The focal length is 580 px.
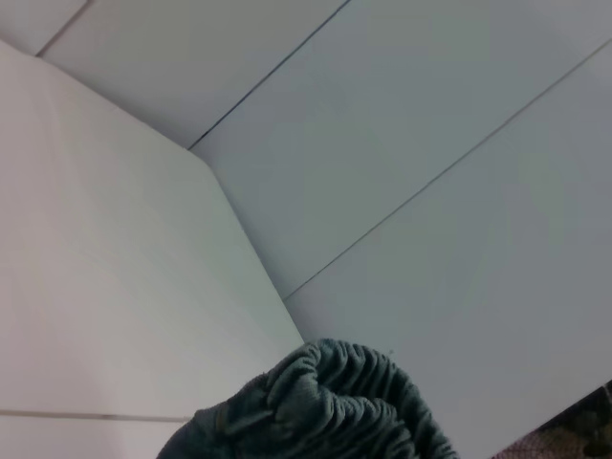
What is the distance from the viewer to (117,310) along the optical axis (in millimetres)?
585

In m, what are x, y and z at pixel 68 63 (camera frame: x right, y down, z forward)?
(-0.350, -0.256, 0.892)

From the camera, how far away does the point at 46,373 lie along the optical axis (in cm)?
45.4

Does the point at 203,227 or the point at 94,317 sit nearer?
the point at 94,317

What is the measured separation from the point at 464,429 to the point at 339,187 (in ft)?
1.385

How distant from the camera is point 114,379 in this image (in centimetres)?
51.4

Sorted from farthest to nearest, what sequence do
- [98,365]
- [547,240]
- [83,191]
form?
[547,240]
[83,191]
[98,365]

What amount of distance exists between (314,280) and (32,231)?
0.507 m

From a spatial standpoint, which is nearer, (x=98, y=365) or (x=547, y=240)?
(x=98, y=365)

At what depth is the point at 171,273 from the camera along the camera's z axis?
0.732m

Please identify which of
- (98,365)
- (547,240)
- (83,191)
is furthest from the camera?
(547,240)

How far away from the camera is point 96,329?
0.539 metres

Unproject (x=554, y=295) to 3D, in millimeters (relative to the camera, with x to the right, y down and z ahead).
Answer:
(357, 88, 826)

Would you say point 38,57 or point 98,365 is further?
point 38,57

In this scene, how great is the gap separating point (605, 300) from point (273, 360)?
1.510ft

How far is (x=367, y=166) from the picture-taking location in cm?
97.0

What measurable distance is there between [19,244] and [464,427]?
0.645 meters

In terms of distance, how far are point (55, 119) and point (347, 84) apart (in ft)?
1.535

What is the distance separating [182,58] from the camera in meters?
0.974

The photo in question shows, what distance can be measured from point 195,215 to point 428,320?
399mm

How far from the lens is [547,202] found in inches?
33.56

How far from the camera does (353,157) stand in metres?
0.982

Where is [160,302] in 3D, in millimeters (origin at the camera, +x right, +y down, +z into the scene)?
(-158, 80, 661)
